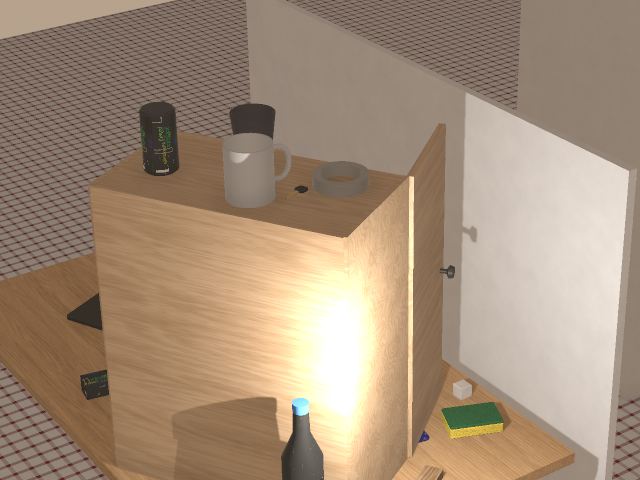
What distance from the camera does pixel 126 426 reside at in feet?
9.79

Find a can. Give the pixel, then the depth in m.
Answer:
[159, 138], 2.754 m

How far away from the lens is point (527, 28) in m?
4.44

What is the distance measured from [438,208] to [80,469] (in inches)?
67.38

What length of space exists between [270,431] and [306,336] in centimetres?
23.7

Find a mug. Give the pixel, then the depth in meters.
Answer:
(251, 169), 2.634 meters

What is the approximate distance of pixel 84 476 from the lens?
4.25 m

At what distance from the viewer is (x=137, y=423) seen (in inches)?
116.85

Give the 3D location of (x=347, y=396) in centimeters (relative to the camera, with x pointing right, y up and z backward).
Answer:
(4.9, -27.6, -270.7)

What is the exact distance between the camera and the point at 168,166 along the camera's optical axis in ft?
9.13

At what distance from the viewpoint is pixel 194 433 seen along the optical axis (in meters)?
2.91

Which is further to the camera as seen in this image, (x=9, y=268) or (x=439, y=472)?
(x=9, y=268)

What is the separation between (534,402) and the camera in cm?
327.3

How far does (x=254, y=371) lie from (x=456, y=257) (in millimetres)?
755

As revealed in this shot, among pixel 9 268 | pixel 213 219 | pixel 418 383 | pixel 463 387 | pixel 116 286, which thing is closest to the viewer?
pixel 213 219

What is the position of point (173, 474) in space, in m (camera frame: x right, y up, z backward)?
(-0.285, -0.456, -2.984)

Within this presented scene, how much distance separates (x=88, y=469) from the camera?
4.28 m

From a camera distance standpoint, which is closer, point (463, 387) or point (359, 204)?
point (359, 204)

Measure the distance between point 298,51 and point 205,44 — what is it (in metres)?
3.66
